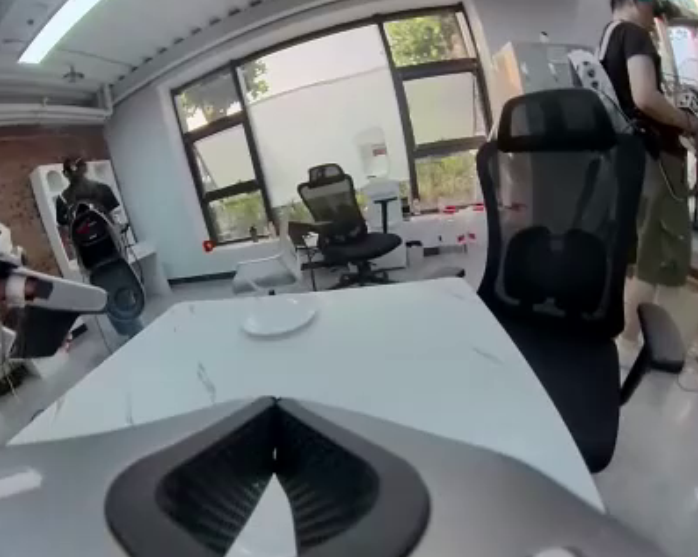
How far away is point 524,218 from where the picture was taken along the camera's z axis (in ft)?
2.607

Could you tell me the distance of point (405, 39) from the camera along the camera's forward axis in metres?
2.269

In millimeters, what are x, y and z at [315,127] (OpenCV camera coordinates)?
(-304, -1658, 2662)

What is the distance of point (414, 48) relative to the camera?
2308 mm

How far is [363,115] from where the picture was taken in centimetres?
259.2

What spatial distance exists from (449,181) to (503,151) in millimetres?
2199

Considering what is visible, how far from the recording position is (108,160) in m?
2.237

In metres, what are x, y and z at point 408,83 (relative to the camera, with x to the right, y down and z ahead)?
(0.722, -2.004, 2.454)

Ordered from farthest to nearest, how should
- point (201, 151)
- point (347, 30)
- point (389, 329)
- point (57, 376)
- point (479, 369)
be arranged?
point (201, 151) → point (347, 30) → point (57, 376) → point (389, 329) → point (479, 369)

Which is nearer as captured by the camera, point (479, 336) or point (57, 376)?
point (479, 336)

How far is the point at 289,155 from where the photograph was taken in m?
2.780

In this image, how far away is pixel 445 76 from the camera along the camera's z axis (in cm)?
241.9

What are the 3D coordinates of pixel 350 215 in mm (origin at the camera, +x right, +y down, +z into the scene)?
(25, -541, 2270)

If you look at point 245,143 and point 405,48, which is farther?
point 245,143

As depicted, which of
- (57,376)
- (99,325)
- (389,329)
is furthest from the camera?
(99,325)

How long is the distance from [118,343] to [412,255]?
9.567 feet

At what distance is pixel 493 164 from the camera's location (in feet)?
2.721

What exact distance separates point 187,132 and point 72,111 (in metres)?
1.420

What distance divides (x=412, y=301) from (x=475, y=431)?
0.899 ft

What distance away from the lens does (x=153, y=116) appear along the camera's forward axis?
2304mm

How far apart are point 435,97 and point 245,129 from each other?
213.1cm

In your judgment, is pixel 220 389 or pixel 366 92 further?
pixel 366 92

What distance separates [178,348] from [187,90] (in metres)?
3.630
